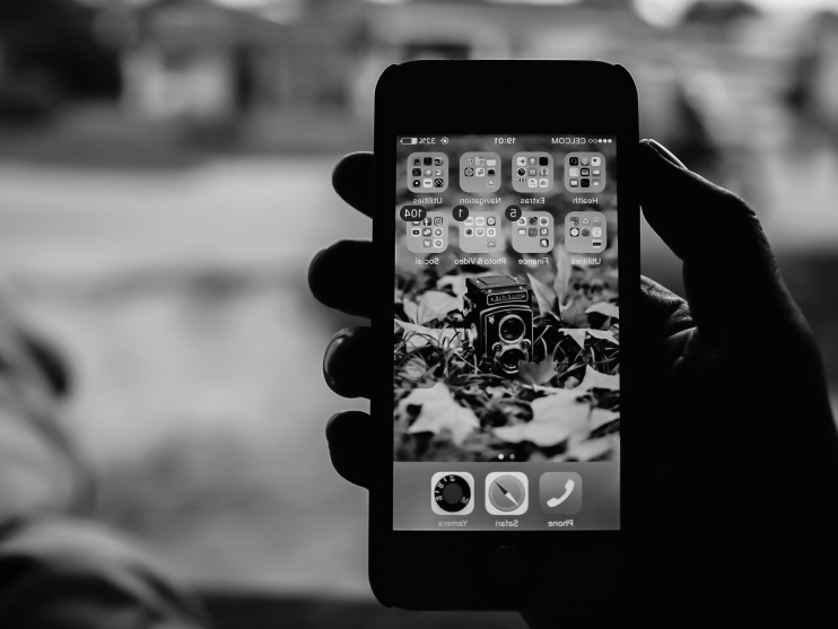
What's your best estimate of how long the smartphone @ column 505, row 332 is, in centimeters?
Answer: 12.3 cm
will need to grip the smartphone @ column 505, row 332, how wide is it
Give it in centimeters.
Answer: 5.7 cm
